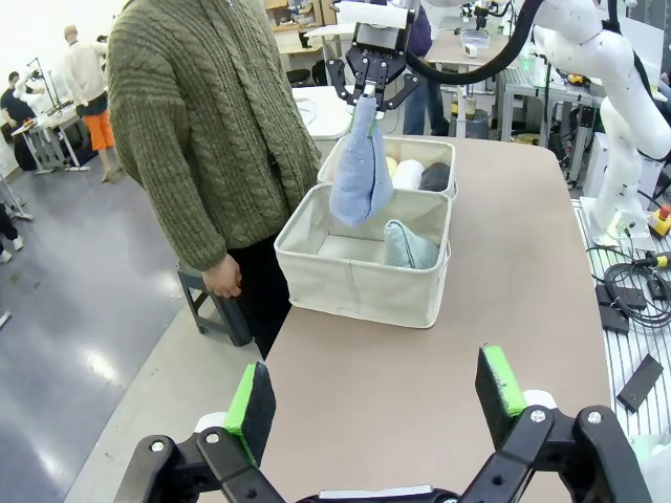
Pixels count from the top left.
Find the depth of the dark grey roll at (434, 175). Report lengths in m. -> approximately 0.813 m
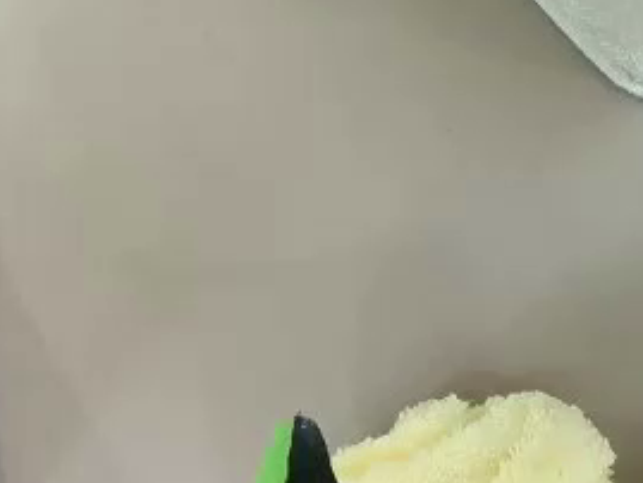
Find the depth of the point at (80, 410). Report lengths in m. -> approximately 0.304 m
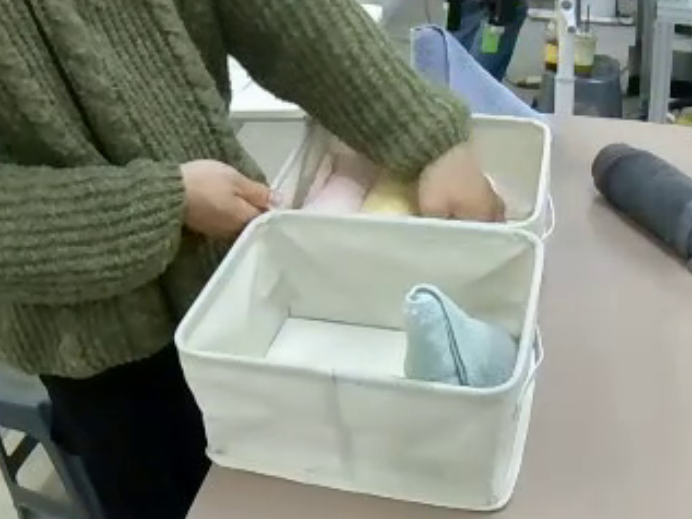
Find the depth of the pale teal cone towel at (450, 341). Report lengths in m. -> approximately 0.566 m
